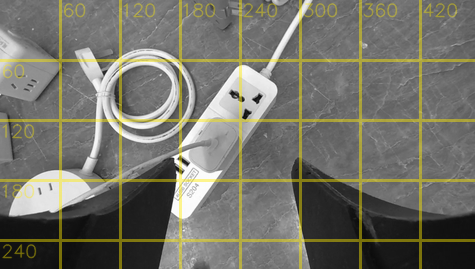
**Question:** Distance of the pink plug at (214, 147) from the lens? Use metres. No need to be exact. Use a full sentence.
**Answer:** The pink plug at (214, 147) appears at a camera distance of 0.19 metres.

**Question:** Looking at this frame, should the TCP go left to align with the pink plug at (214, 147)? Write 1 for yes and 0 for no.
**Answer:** 1

